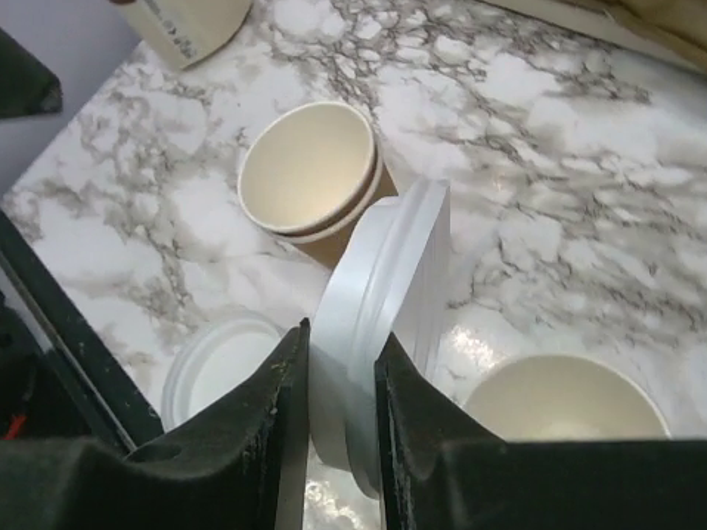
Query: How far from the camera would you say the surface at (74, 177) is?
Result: 62.0 centimeters from the camera.
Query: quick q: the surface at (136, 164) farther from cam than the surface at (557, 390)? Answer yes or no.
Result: yes
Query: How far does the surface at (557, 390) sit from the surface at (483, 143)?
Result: It comes to 22.2 centimeters.
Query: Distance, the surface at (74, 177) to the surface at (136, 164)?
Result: The distance is about 8.8 centimeters.
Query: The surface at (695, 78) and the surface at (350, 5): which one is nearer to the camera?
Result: The surface at (695, 78) is nearer.
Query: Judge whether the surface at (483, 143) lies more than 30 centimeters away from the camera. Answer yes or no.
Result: yes
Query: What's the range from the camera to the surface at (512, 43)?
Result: Roughly 44.3 centimeters.
